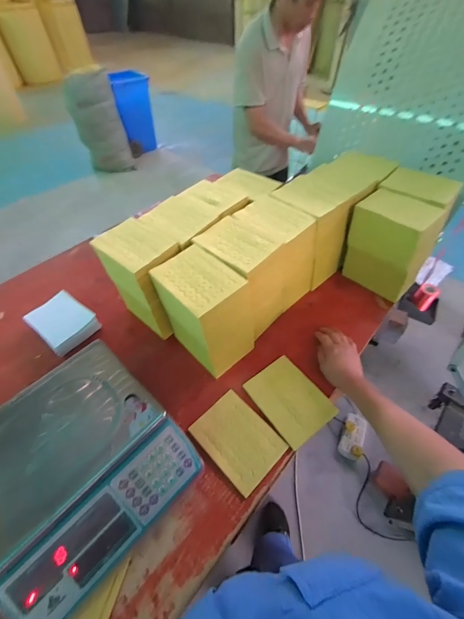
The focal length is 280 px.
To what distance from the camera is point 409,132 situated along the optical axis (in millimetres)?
770

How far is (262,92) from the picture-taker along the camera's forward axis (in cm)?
125.2

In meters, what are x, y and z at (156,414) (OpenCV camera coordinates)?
(-0.128, 0.179, 0.473)

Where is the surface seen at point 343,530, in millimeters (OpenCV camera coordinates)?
(457, 905, 1135)

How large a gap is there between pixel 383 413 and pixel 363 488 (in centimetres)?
99.2

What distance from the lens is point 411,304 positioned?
1555 millimetres

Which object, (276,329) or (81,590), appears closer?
(81,590)

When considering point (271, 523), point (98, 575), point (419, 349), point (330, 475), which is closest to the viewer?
point (98, 575)

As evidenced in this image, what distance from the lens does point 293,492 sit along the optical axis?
3.963 ft

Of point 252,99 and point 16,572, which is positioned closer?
point 16,572

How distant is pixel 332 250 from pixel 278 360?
0.329m

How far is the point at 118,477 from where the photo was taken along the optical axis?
1.418 feet

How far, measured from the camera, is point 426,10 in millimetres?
710

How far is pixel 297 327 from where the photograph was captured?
69.1cm

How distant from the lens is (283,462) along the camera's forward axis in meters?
0.514

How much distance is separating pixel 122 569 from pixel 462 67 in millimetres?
1267

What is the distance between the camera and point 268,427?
21.32 inches

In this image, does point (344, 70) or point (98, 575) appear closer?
point (98, 575)

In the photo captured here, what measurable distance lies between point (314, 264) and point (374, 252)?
149 millimetres

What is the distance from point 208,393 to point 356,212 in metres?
0.546

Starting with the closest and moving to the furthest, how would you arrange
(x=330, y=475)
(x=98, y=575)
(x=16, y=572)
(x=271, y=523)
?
(x=16, y=572)
(x=98, y=575)
(x=271, y=523)
(x=330, y=475)

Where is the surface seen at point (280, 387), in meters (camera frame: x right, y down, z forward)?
(0.103, 0.165, 0.592)

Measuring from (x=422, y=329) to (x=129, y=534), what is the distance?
65.85 inches
